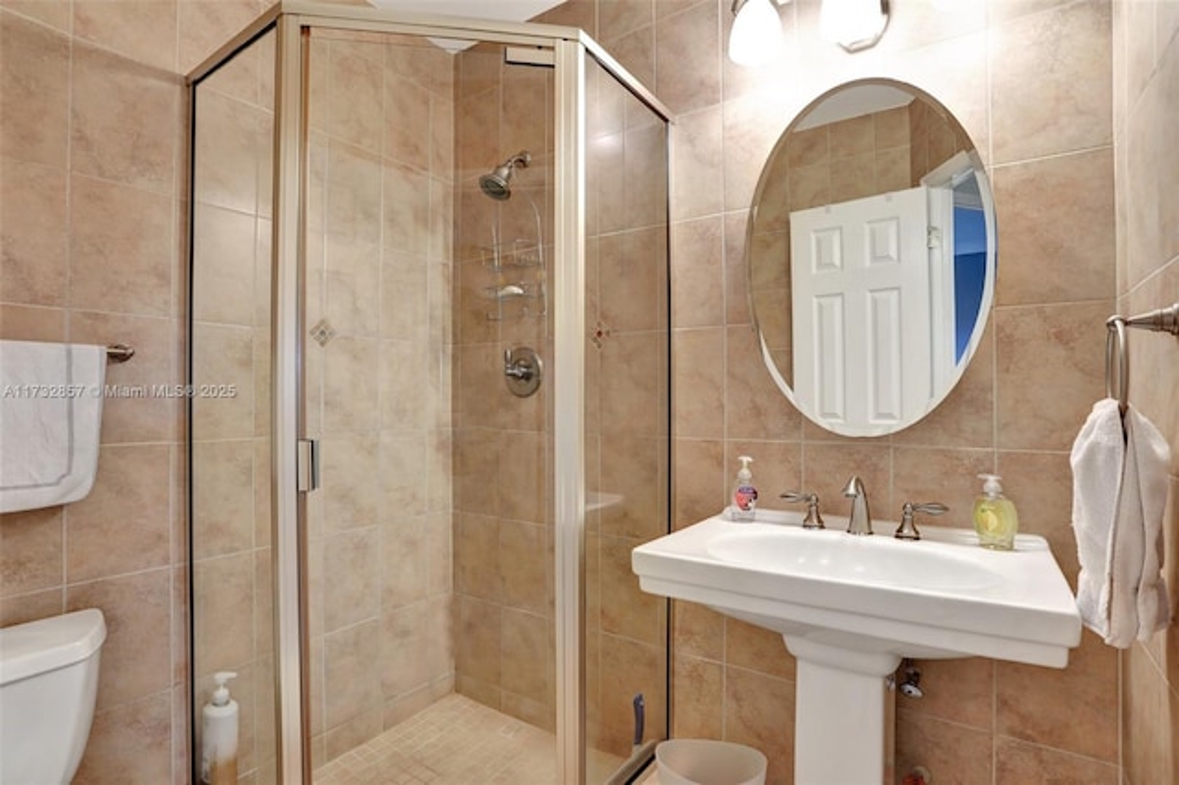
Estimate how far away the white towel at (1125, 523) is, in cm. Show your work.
Opposite edges: (1116, 400), (1114, 648)
Physical size ≈ 31.7 cm
Size in pixels = √((1116 − 1114)² + (648 − 400)²) = 248 px
Focal length ≈ 590 px
Distance from the camera = focal length × physical size / size in pixels = 590 × 31.7 / 248 = 75.4 cm
